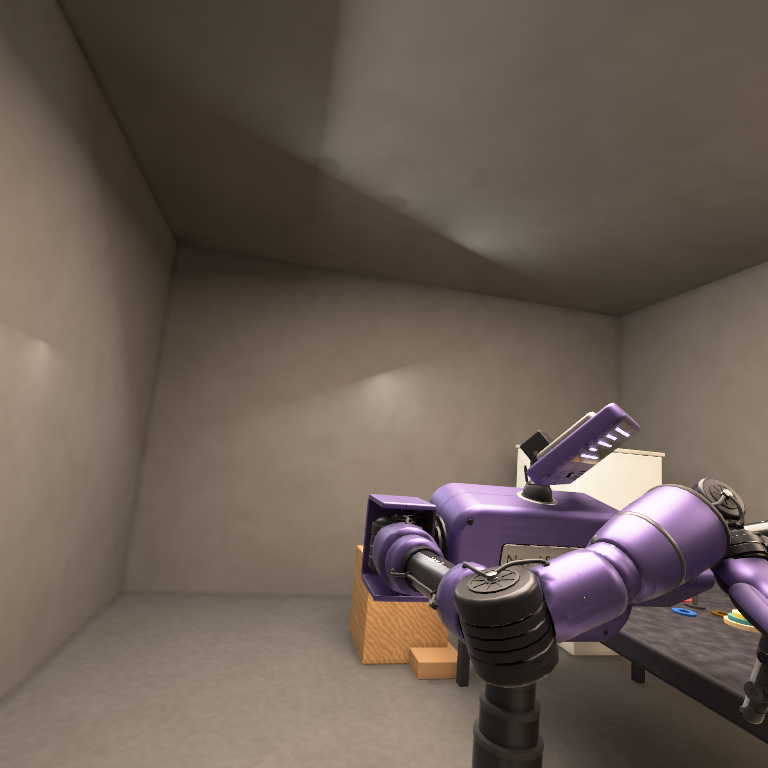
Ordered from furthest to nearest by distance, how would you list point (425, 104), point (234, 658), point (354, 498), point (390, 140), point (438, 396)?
point (438, 396)
point (354, 498)
point (234, 658)
point (390, 140)
point (425, 104)

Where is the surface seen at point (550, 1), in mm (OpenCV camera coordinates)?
(624, -1434, 1746)

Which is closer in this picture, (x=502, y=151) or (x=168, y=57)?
(x=168, y=57)

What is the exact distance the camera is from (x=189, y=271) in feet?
13.726

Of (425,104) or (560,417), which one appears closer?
(425,104)

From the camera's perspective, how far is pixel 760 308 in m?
3.599

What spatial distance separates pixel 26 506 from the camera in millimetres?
2158

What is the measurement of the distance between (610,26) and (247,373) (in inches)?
134.78

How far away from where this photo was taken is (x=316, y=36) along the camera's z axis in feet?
6.494

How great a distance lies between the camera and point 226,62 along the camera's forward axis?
7.072 ft

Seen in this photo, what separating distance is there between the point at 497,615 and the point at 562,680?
293.3 cm

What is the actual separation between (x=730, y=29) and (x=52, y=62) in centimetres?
271.9

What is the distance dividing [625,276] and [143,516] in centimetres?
458.5

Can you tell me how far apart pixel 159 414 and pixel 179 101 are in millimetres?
2471

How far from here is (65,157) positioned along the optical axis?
2.132 metres

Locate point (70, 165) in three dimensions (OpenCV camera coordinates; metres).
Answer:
(-1.471, -1.025, 2.185)

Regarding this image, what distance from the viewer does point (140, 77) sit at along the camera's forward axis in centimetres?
229.1

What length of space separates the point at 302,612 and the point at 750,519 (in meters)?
3.481

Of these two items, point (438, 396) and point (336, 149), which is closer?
point (336, 149)

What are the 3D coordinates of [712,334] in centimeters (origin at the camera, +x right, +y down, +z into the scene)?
(280.9, -42.3, 398.2)

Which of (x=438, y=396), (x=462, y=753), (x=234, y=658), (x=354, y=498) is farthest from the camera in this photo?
(x=438, y=396)

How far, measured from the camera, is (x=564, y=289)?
4.490 m

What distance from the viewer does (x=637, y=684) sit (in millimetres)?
2909
